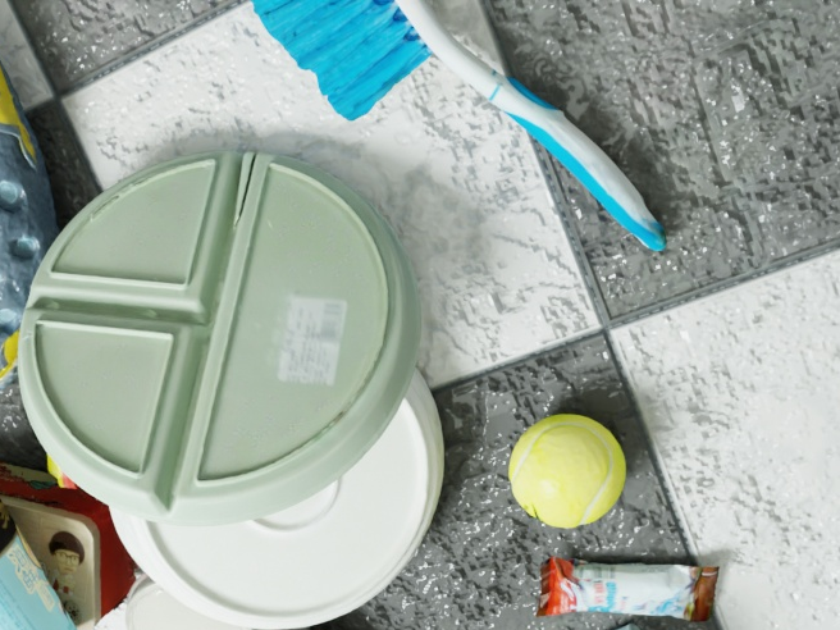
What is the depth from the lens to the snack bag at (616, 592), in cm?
71.5
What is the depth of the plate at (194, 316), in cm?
64.4
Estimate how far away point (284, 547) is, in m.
0.67
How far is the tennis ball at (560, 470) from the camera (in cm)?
67.6
